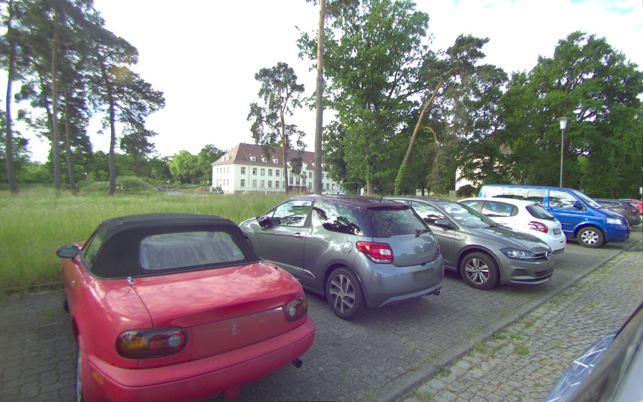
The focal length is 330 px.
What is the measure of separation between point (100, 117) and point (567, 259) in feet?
140

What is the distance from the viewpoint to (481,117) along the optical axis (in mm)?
47880

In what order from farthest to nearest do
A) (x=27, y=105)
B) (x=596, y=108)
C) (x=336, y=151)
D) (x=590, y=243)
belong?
(x=336, y=151) > (x=596, y=108) > (x=27, y=105) > (x=590, y=243)

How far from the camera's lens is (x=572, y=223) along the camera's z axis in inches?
445

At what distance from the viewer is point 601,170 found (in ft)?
162

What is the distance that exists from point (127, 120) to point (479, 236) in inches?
1845

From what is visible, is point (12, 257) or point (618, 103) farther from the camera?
point (618, 103)

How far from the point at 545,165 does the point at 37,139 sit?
67925 millimetres

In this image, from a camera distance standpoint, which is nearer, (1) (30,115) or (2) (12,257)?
(2) (12,257)

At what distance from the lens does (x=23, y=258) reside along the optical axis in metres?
4.88

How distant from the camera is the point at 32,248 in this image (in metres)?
5.38

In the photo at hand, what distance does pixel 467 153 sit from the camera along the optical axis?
153ft

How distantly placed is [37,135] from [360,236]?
54.4 meters

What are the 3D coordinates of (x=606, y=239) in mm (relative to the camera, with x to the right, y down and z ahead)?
(9312, 1322, 10713)

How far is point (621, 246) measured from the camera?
11.0m

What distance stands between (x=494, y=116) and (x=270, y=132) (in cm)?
3366

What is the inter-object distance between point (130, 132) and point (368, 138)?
30.7 metres

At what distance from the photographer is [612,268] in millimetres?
7473

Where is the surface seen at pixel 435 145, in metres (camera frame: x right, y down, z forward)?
(14.39, -6.03, 40.42)

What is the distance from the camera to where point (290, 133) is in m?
55.6

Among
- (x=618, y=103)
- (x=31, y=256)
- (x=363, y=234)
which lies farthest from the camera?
(x=618, y=103)

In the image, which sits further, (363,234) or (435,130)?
(435,130)

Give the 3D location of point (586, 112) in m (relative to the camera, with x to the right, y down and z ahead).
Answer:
(42.35, -12.80, 52.23)
